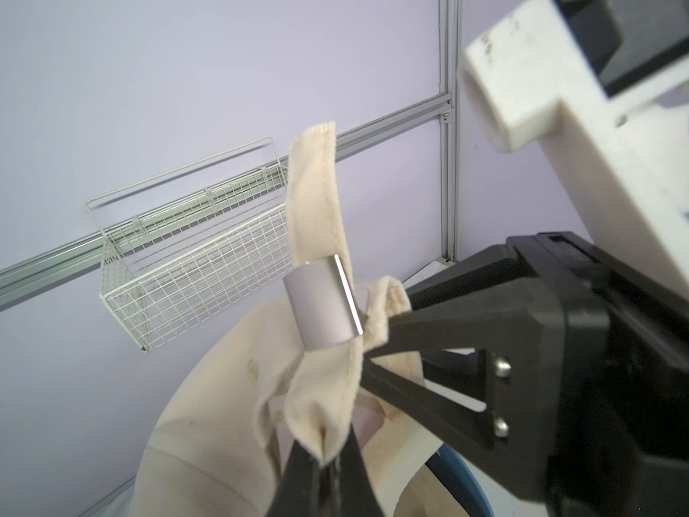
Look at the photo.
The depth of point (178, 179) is 16 inches.
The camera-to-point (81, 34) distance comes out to 12 inches.
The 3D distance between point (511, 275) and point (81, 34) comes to 18 inches.
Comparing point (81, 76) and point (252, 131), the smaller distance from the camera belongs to point (81, 76).
